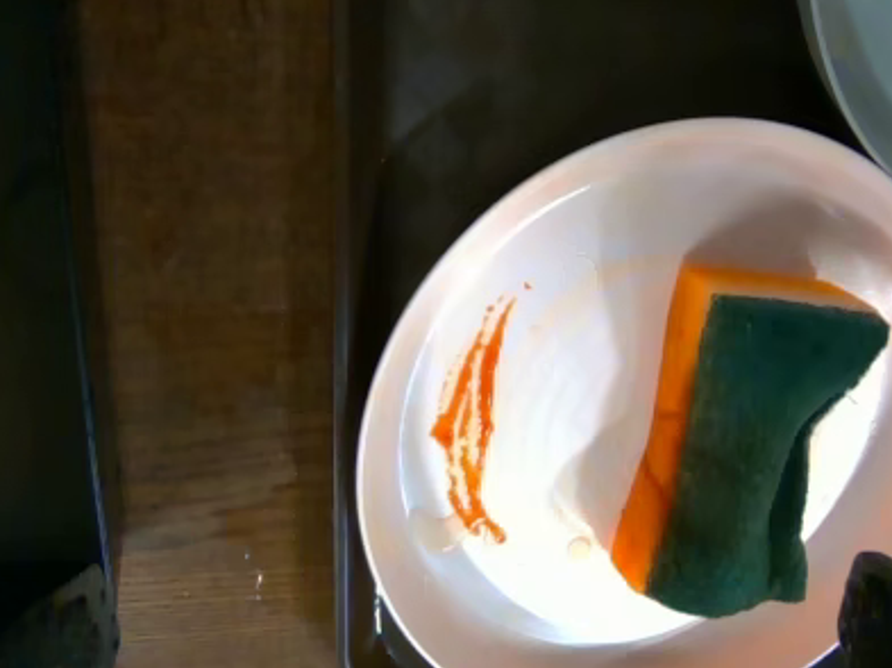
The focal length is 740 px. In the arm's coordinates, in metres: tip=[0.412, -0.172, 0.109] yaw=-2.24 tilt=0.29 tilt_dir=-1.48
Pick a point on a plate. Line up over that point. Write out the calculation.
Plate: at (725, 191)
Where the gripper would land: (399, 378)
Offset right in the image ≈ 0.093 m
Offset up in the image ≈ 0.045 m
Image right, in the arm's axes = (cos(yaw), sin(yaw)) = (cos(-2.24), sin(-2.24)) = (-0.620, -0.784)
Image up, in the arm's axes = (-sin(yaw), cos(yaw)) = (0.784, -0.620)
Move = offset right · image right + offset up · image up = 0.093 · (-0.620, -0.784) + 0.045 · (0.784, -0.620) = (-0.022, -0.101) m
Goal = tip + move = (0.412, -0.172) + (-0.022, -0.101) = (0.390, -0.273) m
Distance to move = √((-0.022)² + (-0.101)²) = 0.103 m
Lined up before moving (within 0.02 m)? 0.103 ≥ 0.02, so no
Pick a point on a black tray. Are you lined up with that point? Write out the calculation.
Black tray: at (539, 39)
Where the gripper would land: (399, 378)
Offset right in the image ≈ 0.039 m
Offset up in the image ≈ 0.083 m
Image right, in the arm's axes = (cos(yaw), sin(yaw)) = (cos(-2.24), sin(-2.24)) = (-0.620, -0.784)
Image up, in the arm's axes = (-sin(yaw), cos(yaw)) = (0.784, -0.620)
Move = offset right · image right + offset up · image up = 0.039 · (-0.620, -0.784) + 0.083 · (0.784, -0.620) = (0.041, -0.082) m
Goal = tip + move = (0.412, -0.172) + (0.041, -0.082) = (0.453, -0.254) m
Distance to move = √(0.041² + (-0.082)²) = 0.092 m
Lined up (within 0.02 m)? 0.092 ≥ 0.02, so no
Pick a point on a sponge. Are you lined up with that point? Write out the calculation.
Sponge: at (777, 339)
Where the gripper would land: (399, 378)
Offset right in the image ≈ 0.097 m
Offset up in the image ≈ 0.008 m
Image right, in the arm's axes = (cos(yaw), sin(yaw)) = (cos(-2.24), sin(-2.24)) = (-0.620, -0.784)
Image up, in the arm's axes = (-sin(yaw), cos(yaw)) = (0.784, -0.620)
Move = offset right · image right + offset up · image up = 0.097 · (-0.620, -0.784) + 0.008 · (0.784, -0.620) = (-0.054, -0.081) m
Goal = tip + move = (0.412, -0.172) + (-0.054, -0.081) = (0.358, -0.253) m
Distance to move = √((-0.054)² + (-0.081)²) = 0.097 m
Lined up (within 0.02 m)? 0.097 ≥ 0.02, so no
